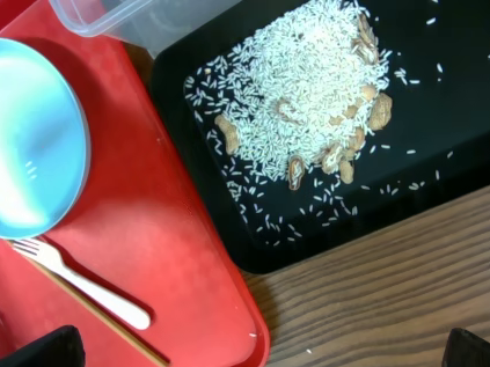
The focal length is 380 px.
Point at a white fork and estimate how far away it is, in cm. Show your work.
Pixel: (33, 248)
Opposite edges: (20, 240), (150, 323)
Size in pixels = √((150 − 20)² + (323 − 240)²) = 154 px
True size ≈ 16.0 cm
Depth = focal length × true size / size in pixels = 380 × 16.0 / 154 = 39.5 cm
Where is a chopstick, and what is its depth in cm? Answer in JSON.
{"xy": [66, 287], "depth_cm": 37.5}
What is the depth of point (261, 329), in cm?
32.8
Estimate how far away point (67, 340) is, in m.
0.087
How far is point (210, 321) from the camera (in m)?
0.350
